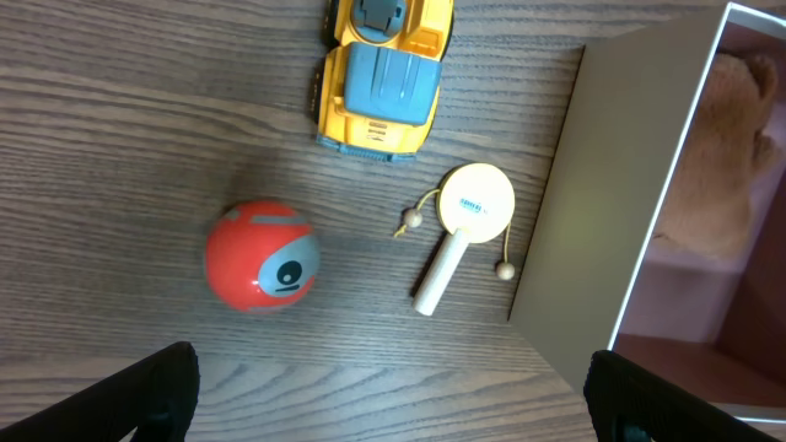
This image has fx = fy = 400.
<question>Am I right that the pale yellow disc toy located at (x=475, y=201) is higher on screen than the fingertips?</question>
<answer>Yes.</answer>
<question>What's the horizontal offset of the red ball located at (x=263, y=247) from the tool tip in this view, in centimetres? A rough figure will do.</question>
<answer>Left by 6 centimetres.</answer>
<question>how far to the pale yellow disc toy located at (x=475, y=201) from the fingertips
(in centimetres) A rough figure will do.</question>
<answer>Around 17 centimetres.</answer>
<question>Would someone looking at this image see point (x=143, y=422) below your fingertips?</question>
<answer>Yes.</answer>
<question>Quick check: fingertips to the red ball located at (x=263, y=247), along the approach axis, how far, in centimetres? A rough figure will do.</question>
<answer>Around 9 centimetres.</answer>
